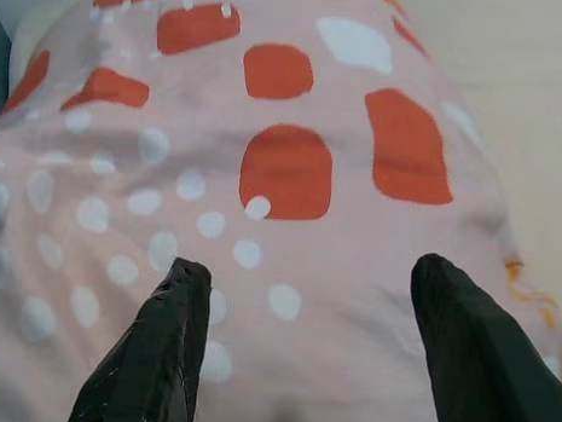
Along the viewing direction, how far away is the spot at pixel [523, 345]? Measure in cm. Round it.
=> 8
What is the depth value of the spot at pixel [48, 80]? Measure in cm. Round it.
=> 29
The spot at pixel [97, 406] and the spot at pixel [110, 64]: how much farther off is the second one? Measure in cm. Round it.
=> 21
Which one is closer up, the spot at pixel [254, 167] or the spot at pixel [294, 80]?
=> spot at pixel [254, 167]
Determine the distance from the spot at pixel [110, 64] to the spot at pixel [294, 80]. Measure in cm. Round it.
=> 11
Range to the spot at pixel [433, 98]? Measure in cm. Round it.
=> 29
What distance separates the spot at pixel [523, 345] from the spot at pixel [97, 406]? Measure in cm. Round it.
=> 6
